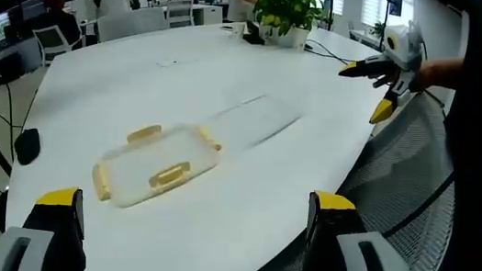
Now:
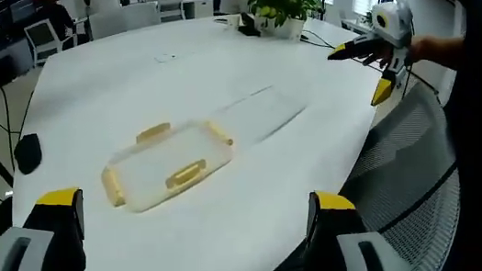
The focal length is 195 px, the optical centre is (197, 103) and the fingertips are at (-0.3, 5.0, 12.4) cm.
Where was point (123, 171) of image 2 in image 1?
[111, 168]
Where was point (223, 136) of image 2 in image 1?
[211, 141]
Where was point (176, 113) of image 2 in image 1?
[170, 115]
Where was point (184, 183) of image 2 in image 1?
[168, 183]
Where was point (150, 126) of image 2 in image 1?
[141, 127]
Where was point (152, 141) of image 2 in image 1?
[142, 142]
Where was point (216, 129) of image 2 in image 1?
[205, 135]
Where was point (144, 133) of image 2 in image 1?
[135, 134]
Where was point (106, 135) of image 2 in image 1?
[103, 134]
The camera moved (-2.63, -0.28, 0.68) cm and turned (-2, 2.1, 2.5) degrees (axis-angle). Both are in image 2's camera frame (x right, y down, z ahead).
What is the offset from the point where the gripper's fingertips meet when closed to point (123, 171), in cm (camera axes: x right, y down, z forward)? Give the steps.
Match in image 1: (111, 168)
Lens distortion: too large to triangulate
Depth: about 26.3 cm
Right of the camera: about -11.1 cm
Down from the camera: about 10.2 cm
Offset = (right, down, depth) - fingertips = (-11.1, 10.2, 26.3) - (-0.3, 5.0, 12.4) = (-10.8, 5.2, 13.9) cm
Between the fingers? no
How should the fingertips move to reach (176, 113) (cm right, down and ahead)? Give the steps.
Match in image 1: (170, 115)
Lens distortion: small
Corrected for the turn = (170, 115) rotated by (2, -2.1, -2.5) degrees = (163, 110)
Parallax in x = 163 - 176 = -13 px
Pixels from centre = 163 - 197 = -34 px
Depth = (focal length * move right - pixels from centre * move ahead) / parallax = (195 * (-2.63) - (-34) * 0.68) / (-13) = (-512.85 - (-23.12)) / (-13) = -489.73 / (-13) = 37.7 cm
Right of the camera = (x - centre x) * depth / focal length = (176 - 197) * 37.7 / 195 = -4.1 cm
Down from the camera = (y - centre y) * depth / focal length = (113 - 103) * 37.7 / 195 = 1.9 cm
Offset = (right, down, depth) - fingertips = (-4.1, 1.9, 37.7) - (-0.3, 5.0, 12.4) = (-3.8, -3.1, 25.3) cm
Between the fingers? no
